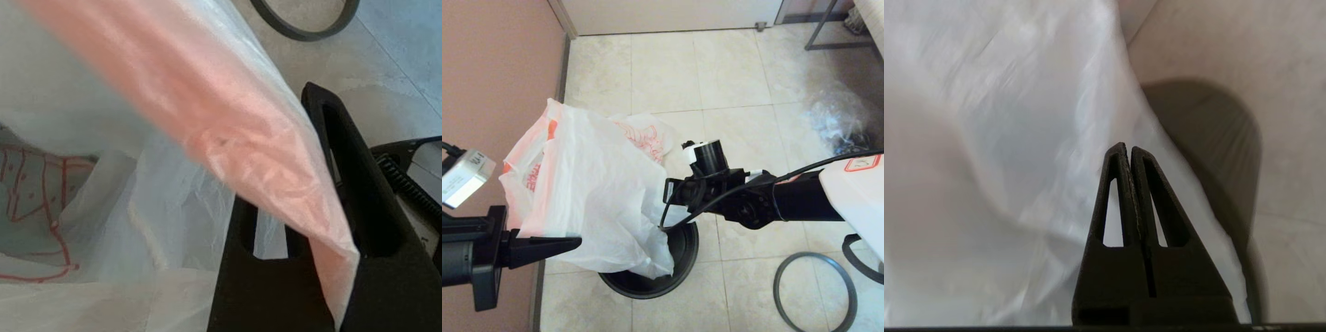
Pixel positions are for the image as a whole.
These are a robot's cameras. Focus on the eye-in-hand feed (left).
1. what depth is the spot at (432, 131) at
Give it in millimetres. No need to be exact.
963
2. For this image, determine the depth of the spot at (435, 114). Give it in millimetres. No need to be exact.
968
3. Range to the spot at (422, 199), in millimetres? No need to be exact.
547
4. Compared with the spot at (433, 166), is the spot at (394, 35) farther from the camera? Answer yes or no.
yes
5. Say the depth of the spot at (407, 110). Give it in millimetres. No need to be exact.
932
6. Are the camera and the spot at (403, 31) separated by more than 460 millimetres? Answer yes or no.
yes
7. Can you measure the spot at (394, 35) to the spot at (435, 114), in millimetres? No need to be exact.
177
